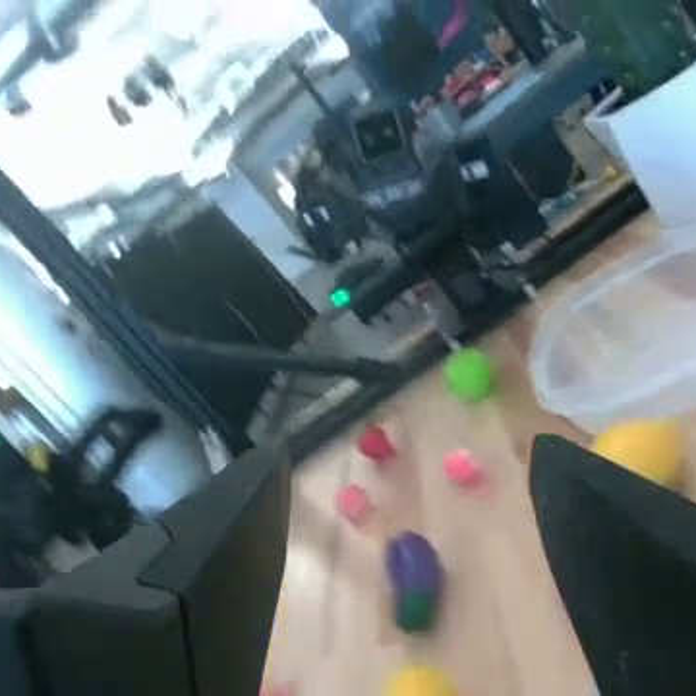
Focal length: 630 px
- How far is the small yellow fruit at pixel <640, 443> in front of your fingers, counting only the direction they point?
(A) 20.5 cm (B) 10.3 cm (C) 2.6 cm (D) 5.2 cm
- A
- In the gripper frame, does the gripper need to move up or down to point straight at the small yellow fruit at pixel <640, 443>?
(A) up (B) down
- B
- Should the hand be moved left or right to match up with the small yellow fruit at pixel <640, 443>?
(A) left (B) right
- B
